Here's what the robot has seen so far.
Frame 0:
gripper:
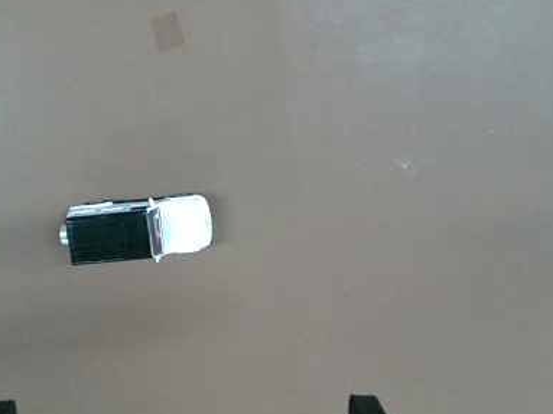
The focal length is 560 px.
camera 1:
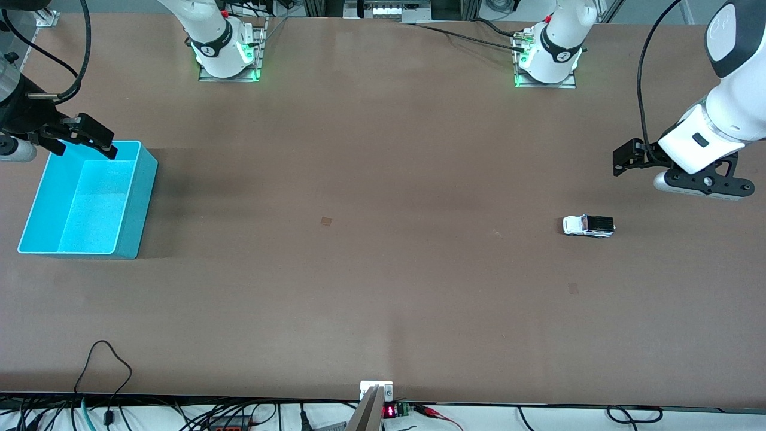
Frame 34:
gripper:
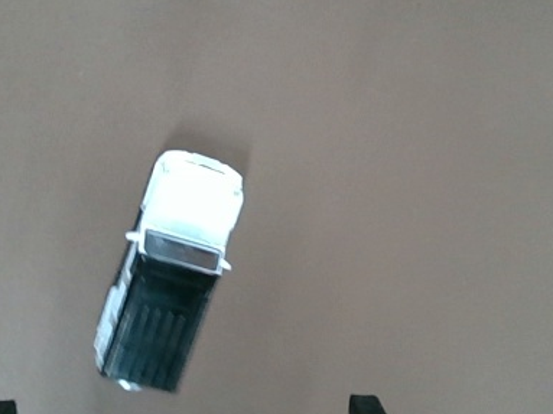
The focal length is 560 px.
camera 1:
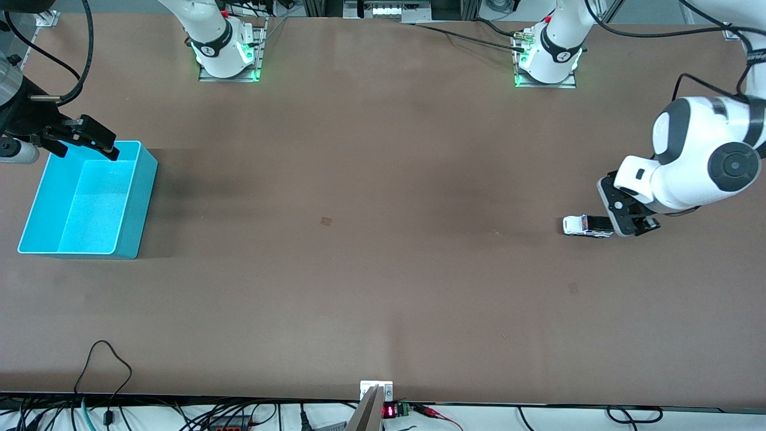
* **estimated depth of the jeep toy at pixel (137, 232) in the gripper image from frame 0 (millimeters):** 473
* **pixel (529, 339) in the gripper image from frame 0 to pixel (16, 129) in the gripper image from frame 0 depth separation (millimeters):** 77
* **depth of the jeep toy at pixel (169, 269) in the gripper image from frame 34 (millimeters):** 284
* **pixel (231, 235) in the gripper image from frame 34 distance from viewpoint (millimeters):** 331
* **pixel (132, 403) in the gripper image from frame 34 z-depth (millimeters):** 342
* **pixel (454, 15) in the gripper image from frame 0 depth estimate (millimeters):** 503
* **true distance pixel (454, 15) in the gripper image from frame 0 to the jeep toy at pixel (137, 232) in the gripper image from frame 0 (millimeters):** 335
